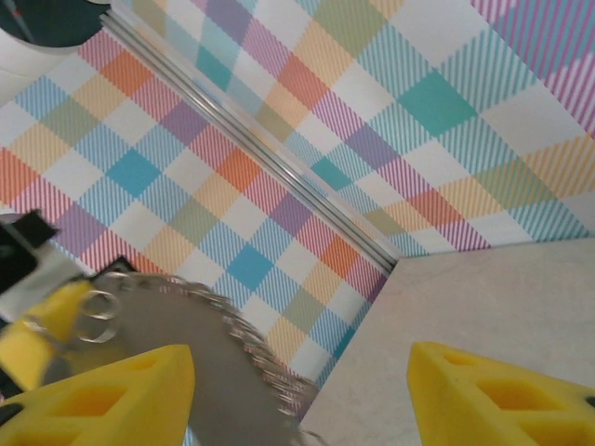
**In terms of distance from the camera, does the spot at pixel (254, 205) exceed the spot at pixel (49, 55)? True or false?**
False.

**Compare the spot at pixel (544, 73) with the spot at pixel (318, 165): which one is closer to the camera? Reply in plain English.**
The closer one is the spot at pixel (544, 73).

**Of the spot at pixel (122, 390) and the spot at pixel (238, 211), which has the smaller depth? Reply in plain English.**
Going with the spot at pixel (122, 390).

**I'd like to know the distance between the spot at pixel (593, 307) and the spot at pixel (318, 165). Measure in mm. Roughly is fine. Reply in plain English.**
I get 565mm.

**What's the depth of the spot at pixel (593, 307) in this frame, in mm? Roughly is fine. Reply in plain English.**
460mm or so.

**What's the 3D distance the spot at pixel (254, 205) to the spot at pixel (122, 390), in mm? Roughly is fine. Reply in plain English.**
That's roughly 859mm.

